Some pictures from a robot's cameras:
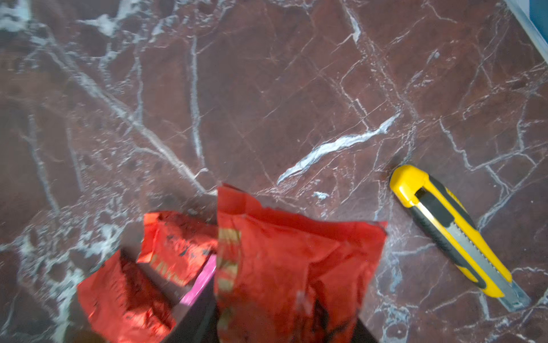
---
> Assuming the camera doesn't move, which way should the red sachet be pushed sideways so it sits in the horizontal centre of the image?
Right.
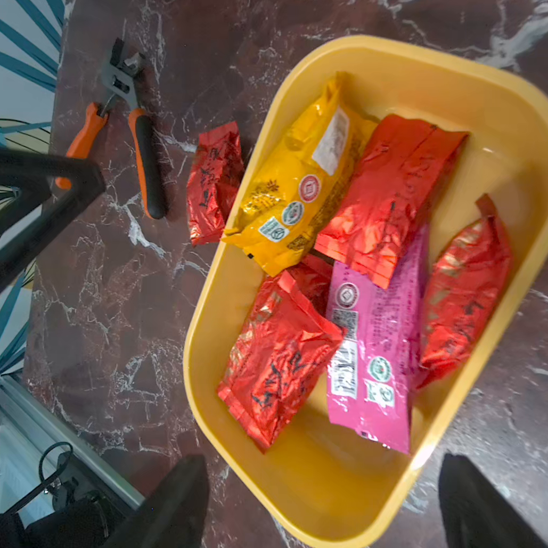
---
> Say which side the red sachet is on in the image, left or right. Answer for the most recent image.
Right.
